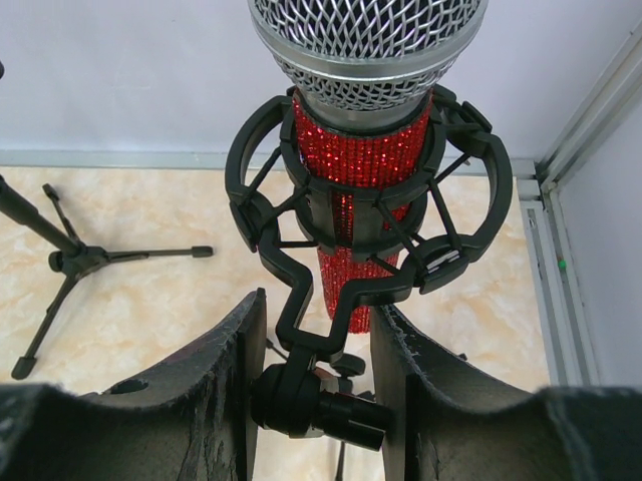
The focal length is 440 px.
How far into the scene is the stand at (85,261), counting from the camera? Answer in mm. About 429 millimetres
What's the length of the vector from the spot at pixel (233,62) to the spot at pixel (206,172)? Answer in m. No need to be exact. About 0.14 metres
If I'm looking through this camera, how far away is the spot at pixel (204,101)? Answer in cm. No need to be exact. About 47 centimetres
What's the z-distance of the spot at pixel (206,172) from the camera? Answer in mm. About 516 millimetres
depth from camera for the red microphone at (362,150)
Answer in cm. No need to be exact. About 11 centimetres
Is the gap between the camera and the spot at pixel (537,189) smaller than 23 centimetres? No
